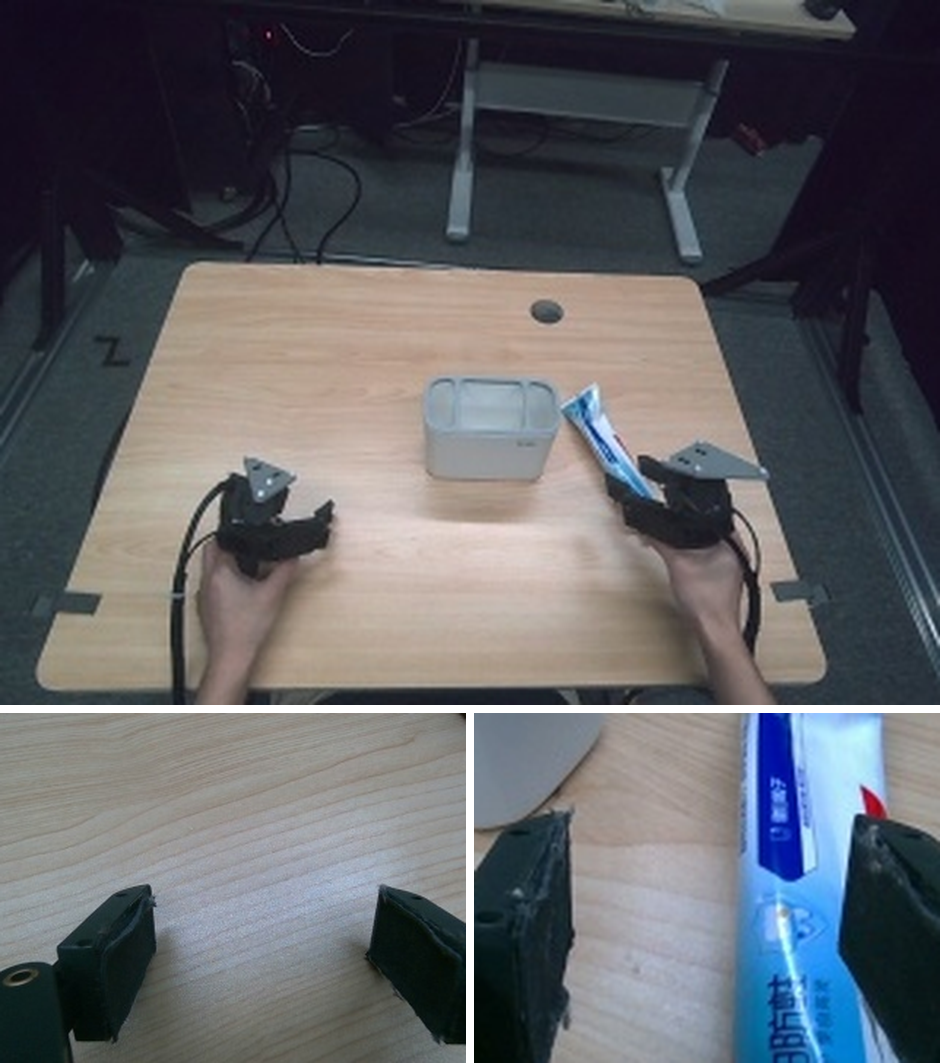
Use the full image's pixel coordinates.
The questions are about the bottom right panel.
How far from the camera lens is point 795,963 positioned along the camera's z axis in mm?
140

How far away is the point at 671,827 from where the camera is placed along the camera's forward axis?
0.204 m

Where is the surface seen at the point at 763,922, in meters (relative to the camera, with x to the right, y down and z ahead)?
(0.012, 0.007, 0.148)

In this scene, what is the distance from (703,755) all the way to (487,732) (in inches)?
3.21

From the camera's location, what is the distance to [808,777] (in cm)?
17.7

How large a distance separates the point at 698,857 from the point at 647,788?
0.032 metres

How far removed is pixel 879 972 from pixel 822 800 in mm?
87

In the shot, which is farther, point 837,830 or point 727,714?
point 727,714

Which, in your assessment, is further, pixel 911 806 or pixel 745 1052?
pixel 911 806

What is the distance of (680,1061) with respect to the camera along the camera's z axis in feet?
0.539

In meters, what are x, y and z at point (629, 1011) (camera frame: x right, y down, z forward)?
(-0.020, 0.032, 0.170)

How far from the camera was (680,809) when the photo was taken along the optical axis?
208 mm

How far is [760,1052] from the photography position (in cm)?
13.2

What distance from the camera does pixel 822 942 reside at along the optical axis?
0.143 meters

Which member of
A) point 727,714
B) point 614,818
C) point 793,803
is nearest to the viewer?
point 793,803

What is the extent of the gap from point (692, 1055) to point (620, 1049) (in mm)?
18

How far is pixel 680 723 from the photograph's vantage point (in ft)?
0.754
